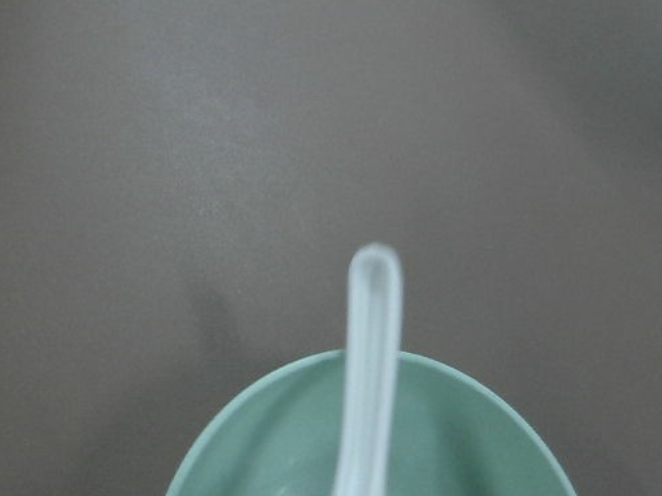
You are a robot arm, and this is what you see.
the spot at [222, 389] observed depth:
247 mm
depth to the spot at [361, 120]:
327 mm
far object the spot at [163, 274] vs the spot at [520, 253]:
the spot at [520, 253]
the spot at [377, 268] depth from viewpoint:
288 mm
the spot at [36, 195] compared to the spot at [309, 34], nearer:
the spot at [36, 195]
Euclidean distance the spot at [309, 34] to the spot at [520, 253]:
166 mm
